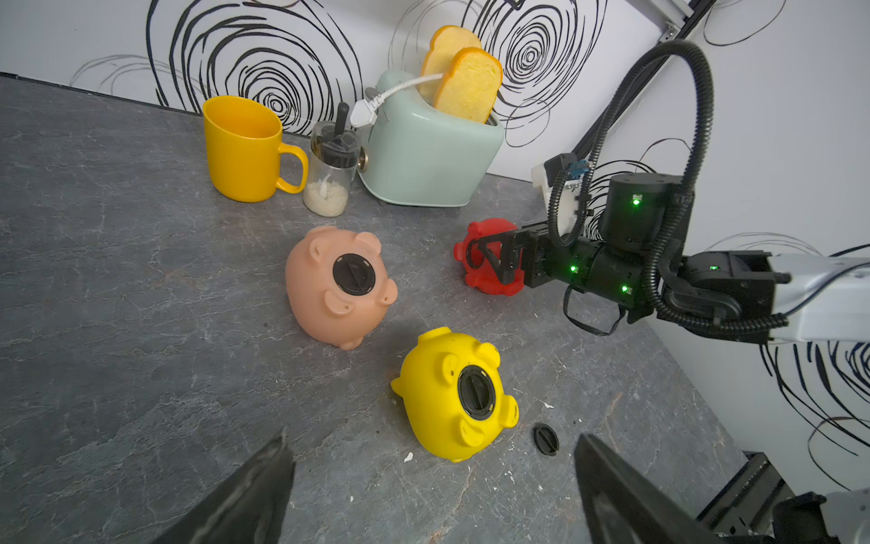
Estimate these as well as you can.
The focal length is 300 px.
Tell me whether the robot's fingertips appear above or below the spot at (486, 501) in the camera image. above
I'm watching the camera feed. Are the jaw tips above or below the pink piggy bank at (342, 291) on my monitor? below
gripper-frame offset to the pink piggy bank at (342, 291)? 0.084 m left, 0.055 m down, 0.188 m forward
